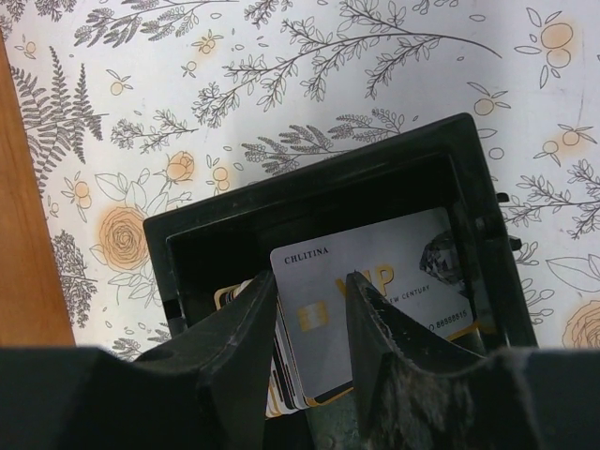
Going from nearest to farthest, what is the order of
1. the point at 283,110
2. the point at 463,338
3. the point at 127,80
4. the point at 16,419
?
the point at 16,419 < the point at 463,338 < the point at 283,110 < the point at 127,80

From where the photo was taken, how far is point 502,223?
0.128 meters

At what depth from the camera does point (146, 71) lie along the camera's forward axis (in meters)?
0.239

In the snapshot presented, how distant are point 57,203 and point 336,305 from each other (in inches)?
8.23

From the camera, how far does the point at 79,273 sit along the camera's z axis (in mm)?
259

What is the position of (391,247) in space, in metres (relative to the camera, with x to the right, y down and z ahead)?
(0.034, 0.009, 0.150)

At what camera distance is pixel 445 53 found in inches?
7.49

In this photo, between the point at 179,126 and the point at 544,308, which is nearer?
the point at 544,308

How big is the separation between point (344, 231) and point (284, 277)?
0.095ft

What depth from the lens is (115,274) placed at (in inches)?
9.89

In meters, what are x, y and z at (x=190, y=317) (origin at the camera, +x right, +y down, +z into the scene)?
(-0.039, 0.033, 0.147)

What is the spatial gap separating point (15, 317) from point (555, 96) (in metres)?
0.301

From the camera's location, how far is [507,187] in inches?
7.26

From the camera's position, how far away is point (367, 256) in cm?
14.8

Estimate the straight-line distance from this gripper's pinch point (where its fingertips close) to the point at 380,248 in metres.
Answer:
0.028

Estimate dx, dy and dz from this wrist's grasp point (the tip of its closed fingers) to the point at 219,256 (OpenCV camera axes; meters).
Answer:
(-0.035, -0.008, 0.009)

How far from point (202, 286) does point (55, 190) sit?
16.9 cm

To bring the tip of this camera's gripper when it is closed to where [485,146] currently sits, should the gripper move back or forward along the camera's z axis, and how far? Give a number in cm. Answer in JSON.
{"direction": "forward", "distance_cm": 3.8}

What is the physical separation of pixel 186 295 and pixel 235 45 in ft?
0.473

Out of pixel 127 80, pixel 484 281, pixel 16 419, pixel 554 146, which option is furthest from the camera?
pixel 127 80

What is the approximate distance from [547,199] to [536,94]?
4.8cm

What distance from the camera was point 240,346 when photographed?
0.080 meters

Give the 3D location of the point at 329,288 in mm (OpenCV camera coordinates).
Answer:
(11, 23, 146)

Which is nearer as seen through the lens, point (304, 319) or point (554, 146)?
point (304, 319)

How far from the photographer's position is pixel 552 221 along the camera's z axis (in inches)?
7.05

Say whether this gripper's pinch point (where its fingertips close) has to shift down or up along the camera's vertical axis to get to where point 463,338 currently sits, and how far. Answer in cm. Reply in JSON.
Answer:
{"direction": "down", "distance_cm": 2.4}

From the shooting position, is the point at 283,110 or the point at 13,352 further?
the point at 283,110
